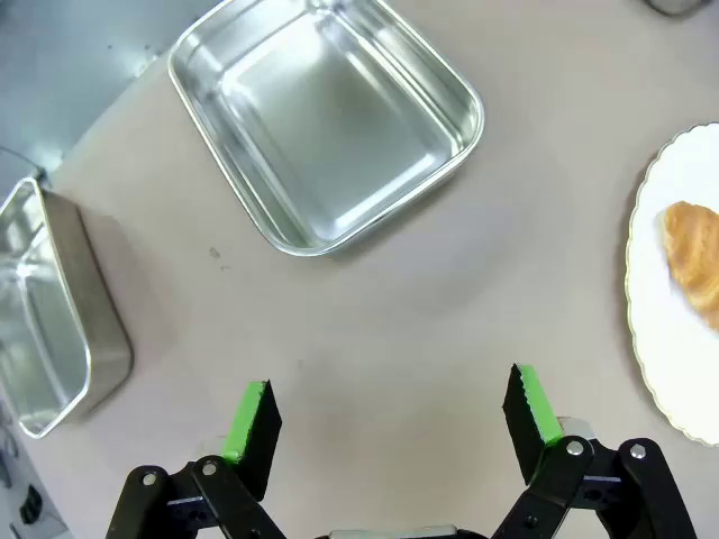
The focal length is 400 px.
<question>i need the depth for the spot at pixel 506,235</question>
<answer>9.1 in</answer>
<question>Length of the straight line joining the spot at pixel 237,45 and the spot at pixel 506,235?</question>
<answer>8.9 in</answer>
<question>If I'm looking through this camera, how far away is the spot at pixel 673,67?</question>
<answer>8.4 in</answer>
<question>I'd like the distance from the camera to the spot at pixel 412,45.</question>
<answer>7.9 in</answer>
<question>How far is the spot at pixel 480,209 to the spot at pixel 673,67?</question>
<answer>8.2 in</answer>
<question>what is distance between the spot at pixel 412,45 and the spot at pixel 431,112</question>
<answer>1.8 in</answer>
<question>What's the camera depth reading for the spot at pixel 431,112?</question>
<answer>9.2 in</answer>
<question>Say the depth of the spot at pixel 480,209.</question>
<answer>9.2 in</answer>
